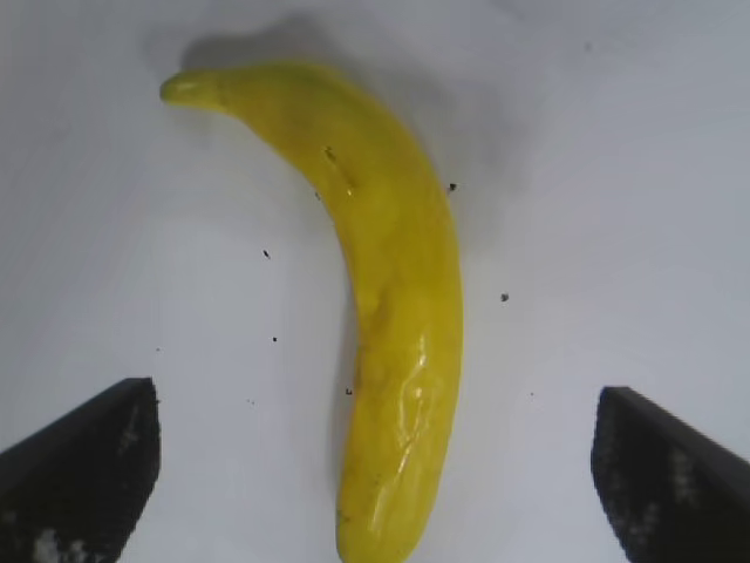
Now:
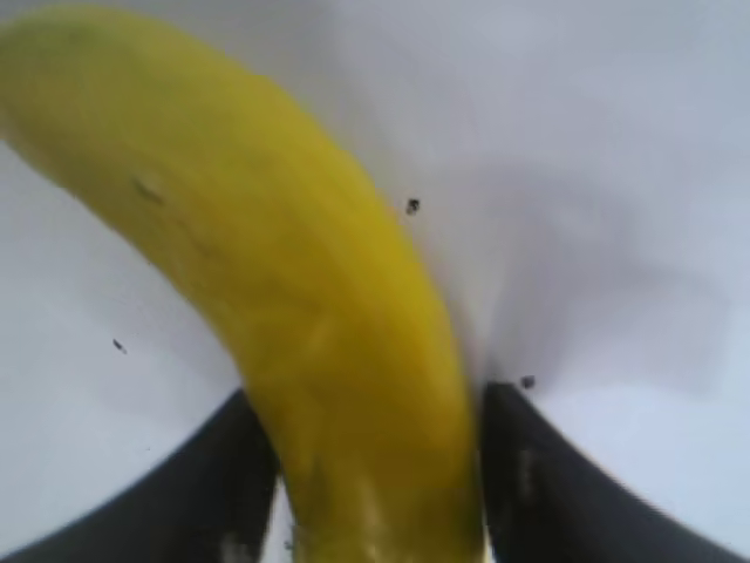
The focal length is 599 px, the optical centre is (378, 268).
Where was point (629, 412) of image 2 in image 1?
[565, 320]
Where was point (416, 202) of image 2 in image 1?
[454, 185]
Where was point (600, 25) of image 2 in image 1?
[566, 100]
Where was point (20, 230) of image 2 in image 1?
[222, 175]
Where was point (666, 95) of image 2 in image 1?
[598, 141]
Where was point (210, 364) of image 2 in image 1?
[321, 267]
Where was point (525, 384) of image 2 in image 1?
[503, 297]
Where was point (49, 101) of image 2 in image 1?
[286, 102]
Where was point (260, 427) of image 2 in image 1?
on the gripper
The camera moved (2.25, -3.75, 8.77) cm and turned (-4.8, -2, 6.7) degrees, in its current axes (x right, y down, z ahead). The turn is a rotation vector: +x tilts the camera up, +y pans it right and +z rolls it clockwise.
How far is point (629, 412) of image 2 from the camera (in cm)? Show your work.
In image 1: (565, 320)
Lens distortion: small
Without the rotation = (565, 320) rotated by (4.8, 2, -6.7) degrees = (590, 247)
Shift in y = 247 - 412 = -165 px
Pixels from centre = 247 - 268 = -21 px
Depth = (focal length * move down - pixels from centre * move ahead) / shift = (599 * (-3.75) - (-21) * 8.77) / (-165) = (-2246.25 - (-184.17)) / (-165) = -2062.08 / (-165) = 12.5 cm
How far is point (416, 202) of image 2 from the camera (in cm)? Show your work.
In image 1: (454, 185)
Lens distortion: small
Without the rotation = (454, 185) rotated by (4.8, 2, -6.7) degrees = (463, 123)
Shift in y = 123 - 202 = -79 px
Pixels from centre = 123 - 268 = -145 px
Depth = (focal length * move down - pixels from centre * move ahead) / shift = (599 * (-3.75) - (-145) * 8.77) / (-79) = (-2246.25 - (-1271.65)) / (-79) = -974.6 / (-79) = 12.3 cm
